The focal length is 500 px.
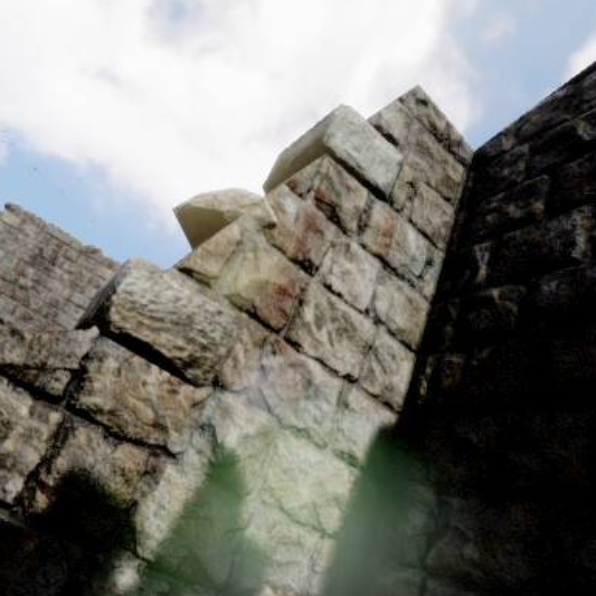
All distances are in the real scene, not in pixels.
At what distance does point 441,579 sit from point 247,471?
3.67 ft

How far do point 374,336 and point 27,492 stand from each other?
232cm

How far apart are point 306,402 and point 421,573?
3.56 feet

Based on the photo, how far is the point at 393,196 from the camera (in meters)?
3.94

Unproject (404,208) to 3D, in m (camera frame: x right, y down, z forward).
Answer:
(0.80, -0.68, 3.99)

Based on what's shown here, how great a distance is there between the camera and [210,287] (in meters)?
2.78

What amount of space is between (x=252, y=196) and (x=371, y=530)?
2200mm

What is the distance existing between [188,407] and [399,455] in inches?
58.4

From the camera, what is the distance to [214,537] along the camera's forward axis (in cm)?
245

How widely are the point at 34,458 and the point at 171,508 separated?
701mm

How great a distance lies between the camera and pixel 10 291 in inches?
578

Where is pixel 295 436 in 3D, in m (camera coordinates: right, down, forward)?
(-0.02, 0.82, 2.89)

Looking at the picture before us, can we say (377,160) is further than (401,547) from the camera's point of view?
Yes

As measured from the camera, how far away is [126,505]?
2224 millimetres

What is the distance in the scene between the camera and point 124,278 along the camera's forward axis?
8.12ft

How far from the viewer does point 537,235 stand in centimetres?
350

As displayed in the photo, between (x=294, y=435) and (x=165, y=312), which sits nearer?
(x=165, y=312)

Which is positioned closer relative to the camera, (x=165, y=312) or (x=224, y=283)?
(x=165, y=312)

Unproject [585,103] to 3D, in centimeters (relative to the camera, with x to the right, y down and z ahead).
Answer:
(207, -141, 396)

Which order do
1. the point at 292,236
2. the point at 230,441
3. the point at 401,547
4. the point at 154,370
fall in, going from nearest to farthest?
1. the point at 154,370
2. the point at 230,441
3. the point at 401,547
4. the point at 292,236

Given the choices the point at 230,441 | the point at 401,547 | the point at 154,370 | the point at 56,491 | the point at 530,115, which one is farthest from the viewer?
the point at 530,115

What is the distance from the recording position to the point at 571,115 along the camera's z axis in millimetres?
3995

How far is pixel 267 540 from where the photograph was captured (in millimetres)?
2628
